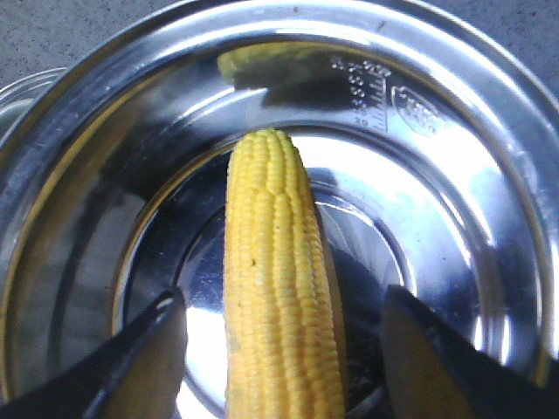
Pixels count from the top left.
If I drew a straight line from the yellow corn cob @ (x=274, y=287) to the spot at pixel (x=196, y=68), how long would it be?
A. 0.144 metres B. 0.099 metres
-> B. 0.099 metres
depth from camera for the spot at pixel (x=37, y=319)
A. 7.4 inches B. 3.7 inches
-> A. 7.4 inches
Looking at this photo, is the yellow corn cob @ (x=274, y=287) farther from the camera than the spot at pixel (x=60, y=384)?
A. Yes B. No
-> A. Yes
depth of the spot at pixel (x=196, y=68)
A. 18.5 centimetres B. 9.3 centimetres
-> A. 18.5 centimetres
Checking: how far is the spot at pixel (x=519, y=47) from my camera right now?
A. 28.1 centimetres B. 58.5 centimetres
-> A. 28.1 centimetres
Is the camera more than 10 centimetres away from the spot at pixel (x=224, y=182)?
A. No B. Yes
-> B. Yes
